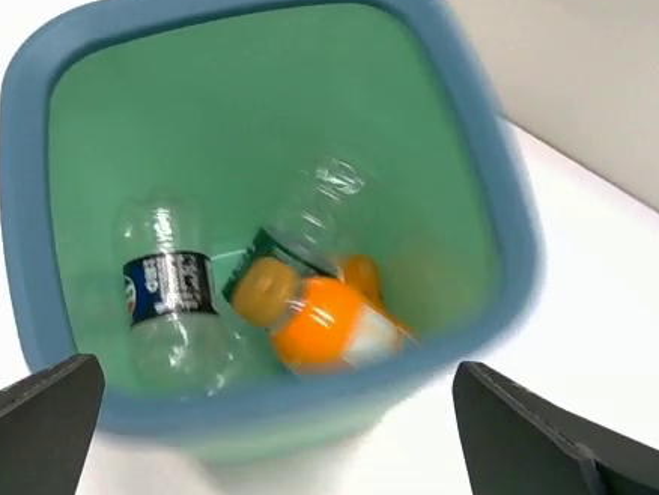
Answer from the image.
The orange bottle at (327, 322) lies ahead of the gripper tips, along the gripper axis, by 16 cm.
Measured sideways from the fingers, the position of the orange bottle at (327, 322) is 2 cm to the right.
